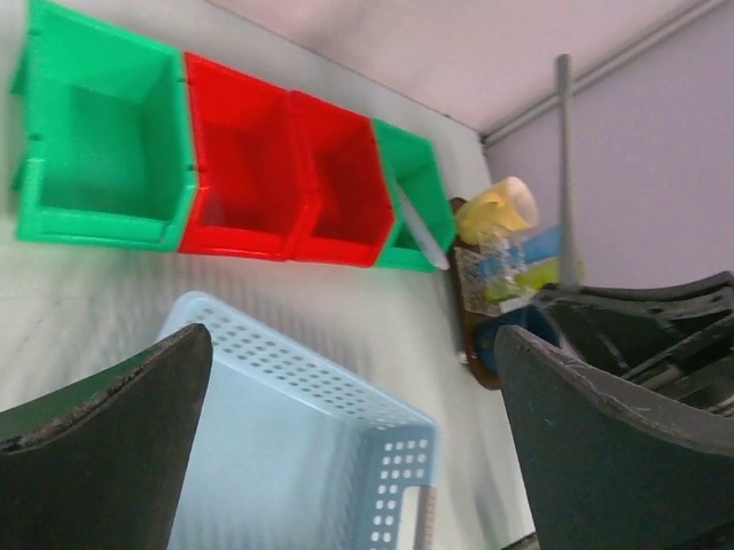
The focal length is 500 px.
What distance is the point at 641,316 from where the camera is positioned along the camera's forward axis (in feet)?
1.07

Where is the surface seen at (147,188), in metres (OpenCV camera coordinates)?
(-0.207, -0.082, 0.459)

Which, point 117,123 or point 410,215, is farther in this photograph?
point 410,215

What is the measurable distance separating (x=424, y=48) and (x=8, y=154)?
60.1 cm

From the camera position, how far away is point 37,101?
13.40 inches

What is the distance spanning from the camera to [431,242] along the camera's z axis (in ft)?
2.16

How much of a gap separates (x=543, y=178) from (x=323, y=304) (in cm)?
60.7

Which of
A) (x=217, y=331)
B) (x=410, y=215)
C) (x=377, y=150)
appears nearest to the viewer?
(x=217, y=331)

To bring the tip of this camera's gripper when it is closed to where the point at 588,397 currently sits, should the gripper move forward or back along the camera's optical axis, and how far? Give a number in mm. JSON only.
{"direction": "back", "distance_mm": 58}

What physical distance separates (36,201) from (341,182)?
0.36m

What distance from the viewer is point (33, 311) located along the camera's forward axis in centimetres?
36.5

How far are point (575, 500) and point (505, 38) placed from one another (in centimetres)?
83.1

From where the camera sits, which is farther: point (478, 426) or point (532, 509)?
point (478, 426)

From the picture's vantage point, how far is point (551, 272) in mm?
678

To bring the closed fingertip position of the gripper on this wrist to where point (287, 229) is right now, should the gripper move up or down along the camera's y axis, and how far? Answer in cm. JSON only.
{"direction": "up", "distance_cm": 6.6}

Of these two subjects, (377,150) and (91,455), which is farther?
(377,150)

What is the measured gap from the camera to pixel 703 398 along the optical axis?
309 millimetres

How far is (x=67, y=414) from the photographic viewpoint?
0.264 feet

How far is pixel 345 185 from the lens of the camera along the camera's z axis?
0.63 meters

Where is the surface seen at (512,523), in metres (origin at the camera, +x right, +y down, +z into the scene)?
(0.192, 0.330, 0.656)

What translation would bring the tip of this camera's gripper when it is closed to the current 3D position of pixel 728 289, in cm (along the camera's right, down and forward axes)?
(23.3, -1.0, 16.4)

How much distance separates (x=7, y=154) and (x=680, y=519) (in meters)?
0.48

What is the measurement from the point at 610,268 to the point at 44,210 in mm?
839

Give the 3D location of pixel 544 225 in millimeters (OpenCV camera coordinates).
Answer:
(342, -97, 962)

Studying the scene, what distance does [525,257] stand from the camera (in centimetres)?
70.6

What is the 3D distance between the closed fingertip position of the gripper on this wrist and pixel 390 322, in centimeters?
48.9

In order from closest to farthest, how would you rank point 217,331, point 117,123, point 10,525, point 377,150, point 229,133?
point 10,525, point 217,331, point 117,123, point 229,133, point 377,150
